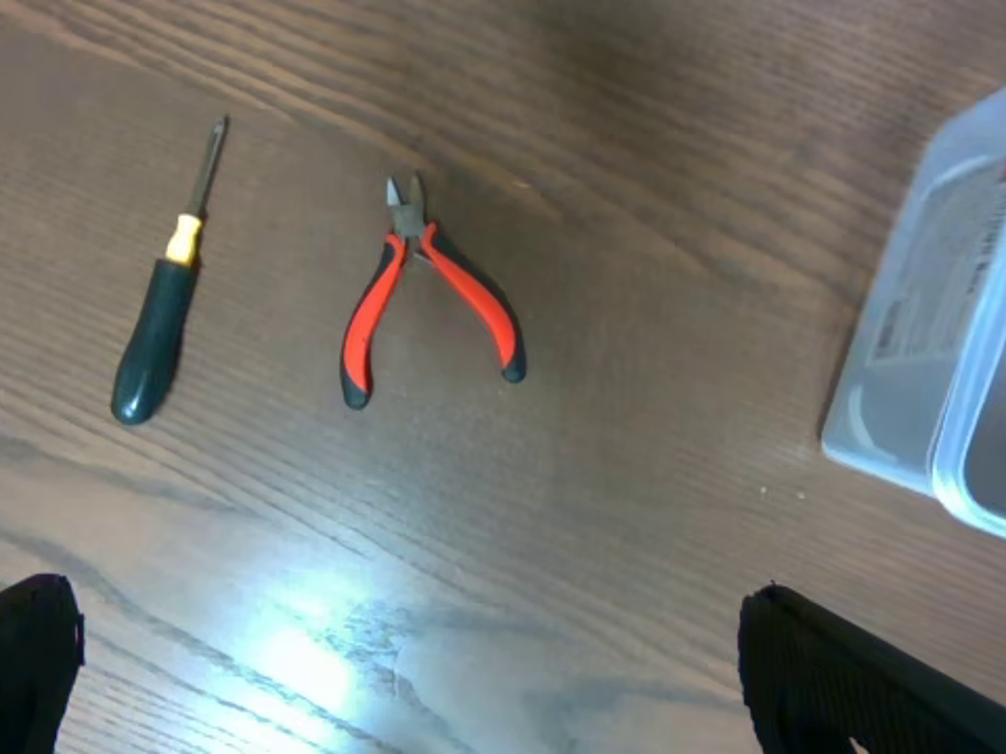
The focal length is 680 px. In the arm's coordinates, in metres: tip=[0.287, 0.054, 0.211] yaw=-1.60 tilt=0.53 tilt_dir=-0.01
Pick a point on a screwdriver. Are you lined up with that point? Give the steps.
Screwdriver: pixel (143, 380)
Where the gripper would land: (414, 483)
Offset right in the picture ≈ -0.122 m
Offset up in the picture ≈ 0.046 m
Picture right, in the arm's axes = (cos(yaw), sin(yaw)) = (cos(-1.60), sin(-1.60)) = (-0.029, -1.000)
Picture up, in the arm's axes = (-sin(yaw), cos(yaw)) = (1.000, -0.029)
Move = offset right × picture right + offset up × picture up = -0.122 × (-0.029, -1.000) + 0.046 × (1.000, -0.029) = (0.050, 0.121) m
Goal = tip + move = (0.287, 0.054) + (0.050, 0.121) = (0.337, 0.175) m
Distance to move = √(0.050² + 0.121²) = 0.131 m
Lined up (within 0.02 m)? 0.131 ≥ 0.02, so no
